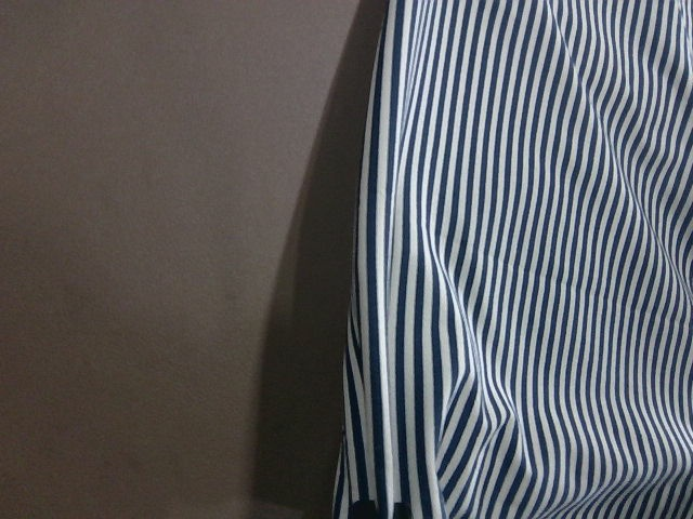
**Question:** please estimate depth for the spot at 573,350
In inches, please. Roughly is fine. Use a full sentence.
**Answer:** Looking through the camera, the spot at 573,350 is about 9in away.

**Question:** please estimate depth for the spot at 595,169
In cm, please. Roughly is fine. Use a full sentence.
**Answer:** Looking through the camera, the spot at 595,169 is about 24cm away.

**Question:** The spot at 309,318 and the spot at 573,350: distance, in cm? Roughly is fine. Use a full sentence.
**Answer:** The segment joining the spot at 309,318 and the spot at 573,350 has a length of 13cm.

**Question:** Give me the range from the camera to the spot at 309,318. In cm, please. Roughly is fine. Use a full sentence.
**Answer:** In this image, the depth of the spot at 309,318 is roughly 18cm.

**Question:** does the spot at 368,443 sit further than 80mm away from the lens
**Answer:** yes

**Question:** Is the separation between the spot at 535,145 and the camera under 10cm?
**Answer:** no

